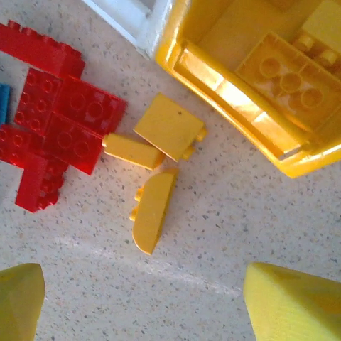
How far left or right should I steer the arm to line up with the yellow bin at [329, 153]?
Answer: Right 3.9 inches.
How much does the wrist need to advance for the fingertips to be even with the yellow bin at [329, 153]?
Answer: Approximately 2.7 inches.
To aim at the yellow bin at [329, 153], must I shift up or down in what my camera sees?
Answer: Up.
